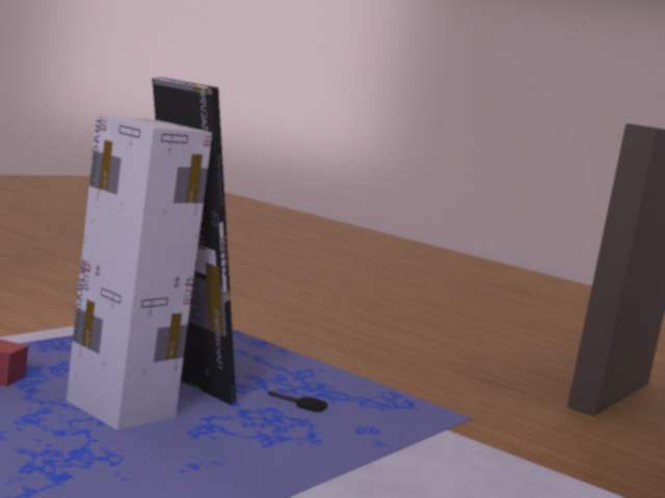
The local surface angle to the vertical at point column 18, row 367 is 0°.
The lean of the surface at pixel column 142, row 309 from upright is 0°.
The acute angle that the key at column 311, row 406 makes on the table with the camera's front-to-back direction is 71°.
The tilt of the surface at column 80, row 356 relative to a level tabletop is 90°.
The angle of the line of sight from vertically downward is 80°.
